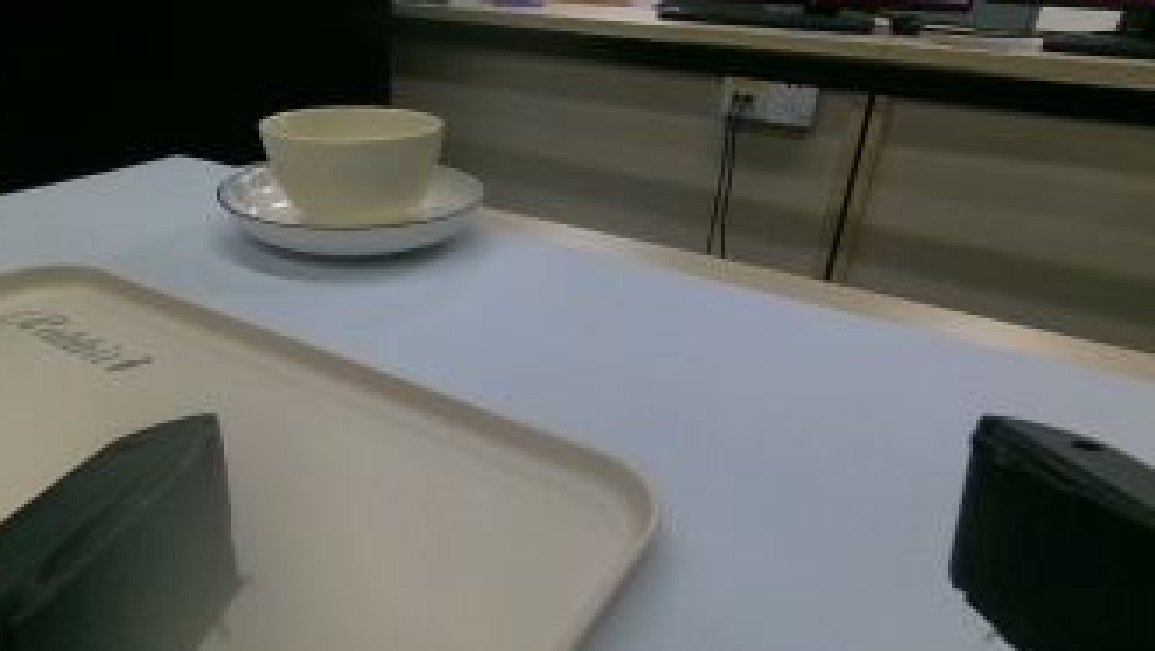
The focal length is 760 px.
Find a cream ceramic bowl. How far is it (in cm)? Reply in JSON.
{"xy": [351, 155], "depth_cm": 45.6}
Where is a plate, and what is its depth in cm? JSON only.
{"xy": [372, 243], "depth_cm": 45.8}
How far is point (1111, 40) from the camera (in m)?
1.16
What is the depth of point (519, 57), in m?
1.58
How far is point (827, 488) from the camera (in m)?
0.29
